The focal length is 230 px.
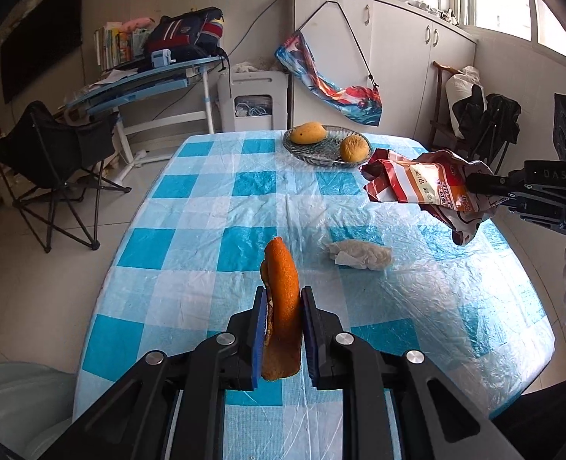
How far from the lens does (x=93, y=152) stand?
667mm

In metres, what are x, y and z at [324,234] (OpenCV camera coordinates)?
(0.042, 0.004, 0.234)

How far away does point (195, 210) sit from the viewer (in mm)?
258

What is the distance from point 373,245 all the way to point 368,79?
120.4cm

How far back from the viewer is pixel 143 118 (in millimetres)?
1191

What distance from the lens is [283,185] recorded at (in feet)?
0.962

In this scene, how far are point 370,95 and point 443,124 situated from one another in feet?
1.741

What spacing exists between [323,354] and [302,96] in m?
1.252

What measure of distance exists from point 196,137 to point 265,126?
0.868 m

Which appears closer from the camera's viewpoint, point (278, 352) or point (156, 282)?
point (278, 352)

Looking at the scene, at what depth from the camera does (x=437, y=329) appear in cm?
15.1

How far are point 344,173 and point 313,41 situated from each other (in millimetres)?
1002

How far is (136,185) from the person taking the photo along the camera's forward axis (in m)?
1.099

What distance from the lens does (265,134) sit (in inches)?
16.21

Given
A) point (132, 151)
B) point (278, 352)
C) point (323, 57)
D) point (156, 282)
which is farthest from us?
point (132, 151)

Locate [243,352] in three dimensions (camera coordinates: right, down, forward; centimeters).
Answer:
(-1.3, 4.1, 7.1)

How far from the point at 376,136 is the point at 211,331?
0.451 m

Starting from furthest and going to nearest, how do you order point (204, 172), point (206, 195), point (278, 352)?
point (204, 172) → point (206, 195) → point (278, 352)

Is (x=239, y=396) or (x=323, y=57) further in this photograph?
(x=323, y=57)

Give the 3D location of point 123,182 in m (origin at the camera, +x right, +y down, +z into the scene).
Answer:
(-0.928, -0.285, 1.124)

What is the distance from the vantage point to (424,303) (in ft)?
0.561

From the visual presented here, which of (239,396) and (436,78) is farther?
(436,78)

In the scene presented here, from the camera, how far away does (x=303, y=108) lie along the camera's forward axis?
1.130 metres
